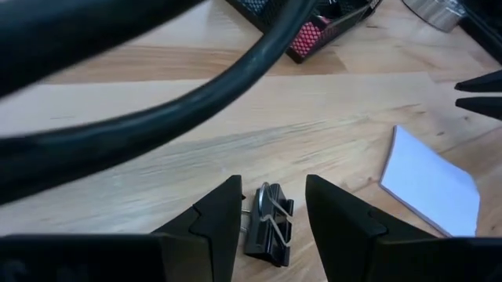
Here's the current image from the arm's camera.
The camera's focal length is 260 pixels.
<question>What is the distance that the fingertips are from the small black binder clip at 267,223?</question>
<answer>1.6 cm</answer>
